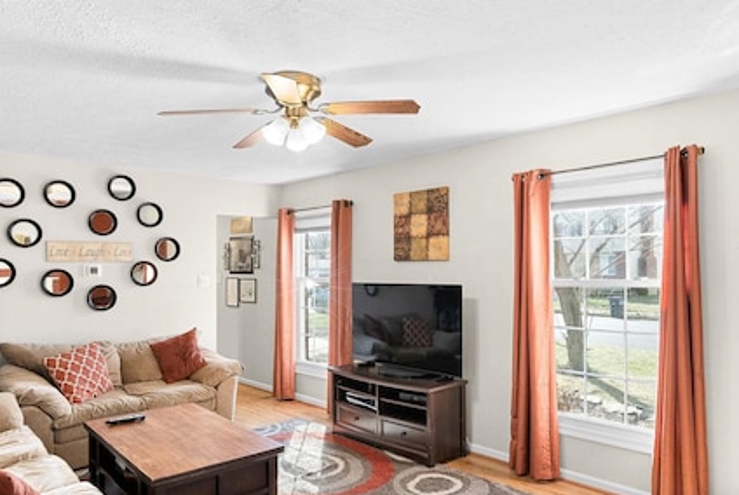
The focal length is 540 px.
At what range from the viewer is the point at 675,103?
3.26m

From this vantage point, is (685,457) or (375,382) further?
(375,382)

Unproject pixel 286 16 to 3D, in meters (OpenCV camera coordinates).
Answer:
(-0.32, -0.89, 2.16)

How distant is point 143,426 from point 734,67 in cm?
373

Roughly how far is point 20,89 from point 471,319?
130 inches

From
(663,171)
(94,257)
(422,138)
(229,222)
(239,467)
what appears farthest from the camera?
(229,222)

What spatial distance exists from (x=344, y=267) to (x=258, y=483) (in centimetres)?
280

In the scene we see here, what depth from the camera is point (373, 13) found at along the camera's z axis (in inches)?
84.6

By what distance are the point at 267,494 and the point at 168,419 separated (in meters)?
0.95

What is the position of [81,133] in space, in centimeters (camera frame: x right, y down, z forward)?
(-207, -81, 390)

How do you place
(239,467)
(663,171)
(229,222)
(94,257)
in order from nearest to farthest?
1. (239,467)
2. (663,171)
3. (94,257)
4. (229,222)

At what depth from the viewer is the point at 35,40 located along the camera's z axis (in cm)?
238

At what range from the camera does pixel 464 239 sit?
4.32 metres

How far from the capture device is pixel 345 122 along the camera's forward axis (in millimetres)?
3664

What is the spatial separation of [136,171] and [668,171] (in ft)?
14.7

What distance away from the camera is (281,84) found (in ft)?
8.74

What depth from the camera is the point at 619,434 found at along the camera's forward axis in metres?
3.41

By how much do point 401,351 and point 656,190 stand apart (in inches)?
84.4

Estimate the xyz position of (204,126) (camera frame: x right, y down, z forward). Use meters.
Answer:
(-1.13, -0.82, 3.74)

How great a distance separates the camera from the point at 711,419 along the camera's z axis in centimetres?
303

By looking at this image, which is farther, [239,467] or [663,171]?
[663,171]

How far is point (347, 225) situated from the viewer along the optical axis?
5292 millimetres

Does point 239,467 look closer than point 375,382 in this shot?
Yes
